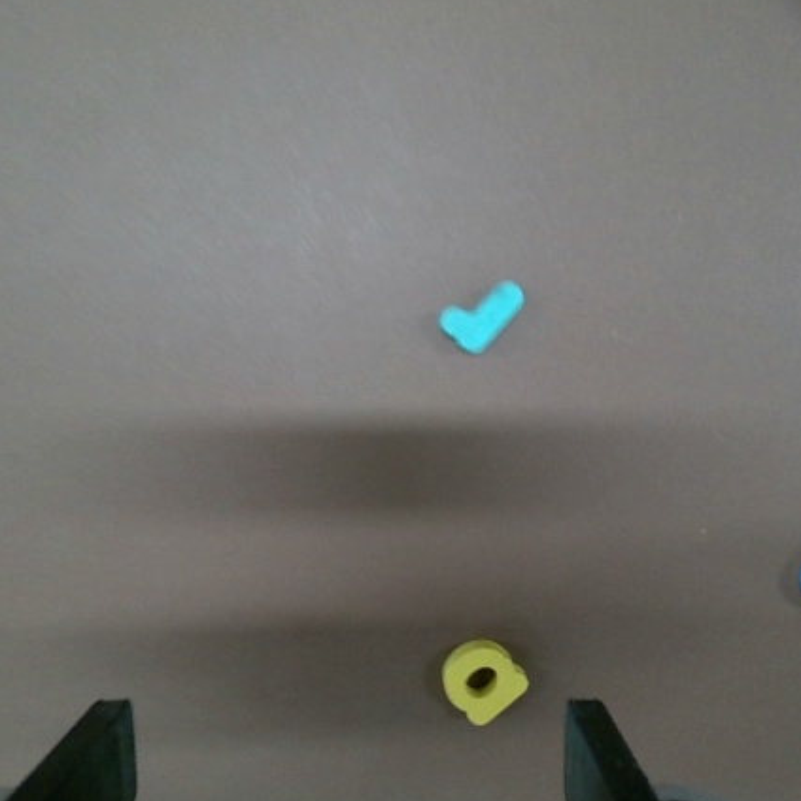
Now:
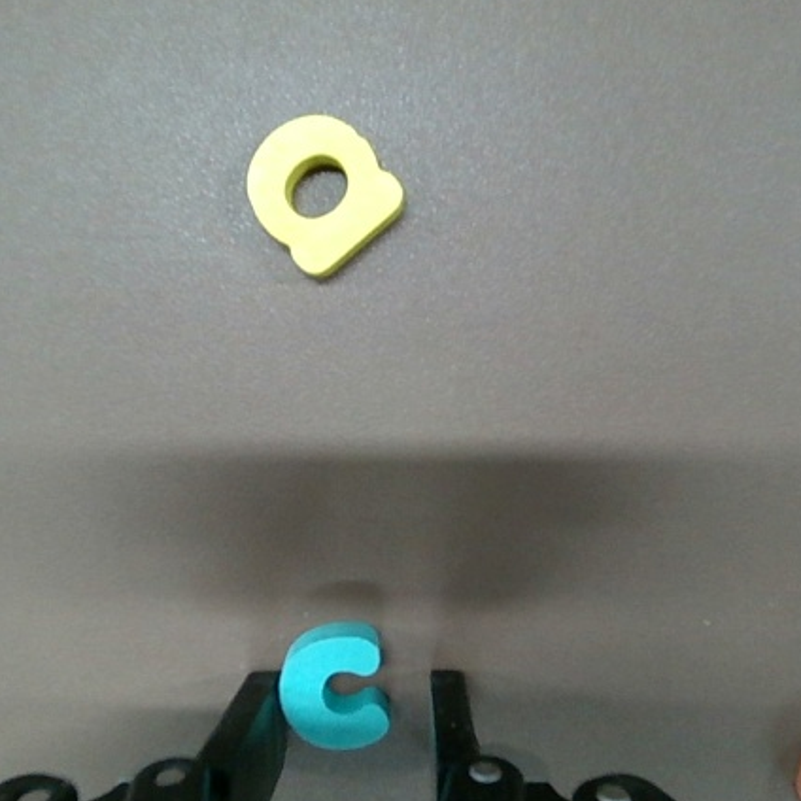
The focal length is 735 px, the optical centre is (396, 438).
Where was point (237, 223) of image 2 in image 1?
[433, 689]
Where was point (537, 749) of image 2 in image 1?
out of view
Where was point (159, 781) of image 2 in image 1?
on the gripper
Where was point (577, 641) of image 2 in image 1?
out of view
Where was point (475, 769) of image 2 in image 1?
on the gripper
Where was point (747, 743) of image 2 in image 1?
out of view
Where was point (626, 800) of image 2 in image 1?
on the gripper
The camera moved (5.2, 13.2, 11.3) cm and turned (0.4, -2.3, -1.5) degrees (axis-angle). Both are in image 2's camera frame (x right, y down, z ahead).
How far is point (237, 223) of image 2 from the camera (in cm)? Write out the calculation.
Same point in image 1: (433, 689)
Lens distortion: small
Corrected for the turn = (433, 689) rotated by (-0.4, 2.3, 1.5) degrees = (456, 697)
Disparity in y = 697 - 223 = 474 px
Pixels from centre = 697 - 438 = 259 px
Depth = (focal length × move down - pixels from centre × move ahead) / disparity = (735 × 13.2 - 259 × 11.3) / 474 = (9702 - 2926.7) / 474 = 6775.3 / 474 = 14.3 cm
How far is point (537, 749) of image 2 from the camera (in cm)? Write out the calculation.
Same point in image 1: out of view, so can't triangulate
Depth ≈ 15.9 cm
